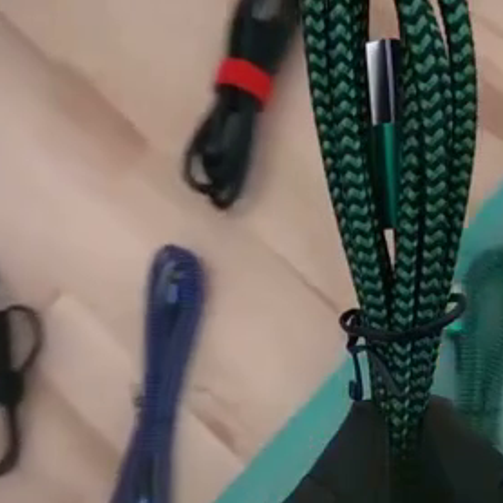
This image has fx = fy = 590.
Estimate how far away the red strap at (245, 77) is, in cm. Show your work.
Real size ~ 2.6 cm
Opposite edges: (222, 67), (271, 90)
Size in pixels = sqrt((271 - 222)**2 + (90 - 67)**2) = 54 px
Depth = focal length * real size / size in pixels = 590 * 2.6 / 54 = 28.4 cm
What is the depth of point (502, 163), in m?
0.294
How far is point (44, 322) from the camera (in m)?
0.320
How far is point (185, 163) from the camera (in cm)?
29.9
